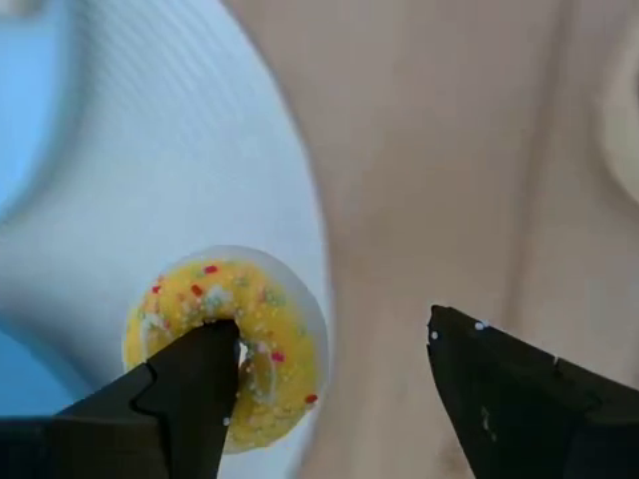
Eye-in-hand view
Prompt: Camera distance of point column 487, row 202?
A. 17 cm
B. 12 cm
C. 24 cm
D. 8 cm
Response: A

Prompt: Tell me how far into the scene point column 475, row 242 sits, measured from the camera.
A. 9 cm
B. 31 cm
C. 17 cm
Response: C

Prompt: How far is point column 208, row 166 from where the picture was taken?
A. 5 cm
B. 10 cm
C. 18 cm
Response: C

Prompt: Answer this for the image: point column 529, row 47 closer to the camera than point column 253, row 285?
A. No
B. Yes
Response: A

Prompt: Report the depth value at point column 88, row 197.
A. 41 cm
B. 9 cm
C. 20 cm
Response: C

Prompt: Give an estimate of the distance between point column 475, row 242 and point column 529, row 47.
A. 7 cm
B. 14 cm
C. 2 cm
D. 4 cm
Response: A

Prompt: From where this photo was taken, how far away is point column 261, row 350?
A. 17 cm
B. 10 cm
Response: B

